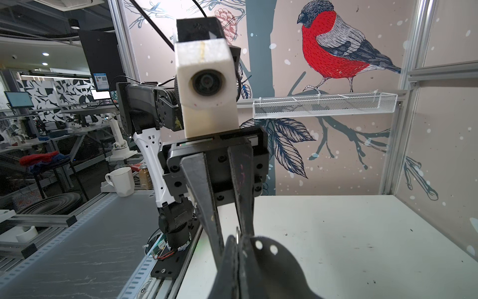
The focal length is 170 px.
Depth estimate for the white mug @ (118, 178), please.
745 mm.
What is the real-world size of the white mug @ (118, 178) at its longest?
123 mm.
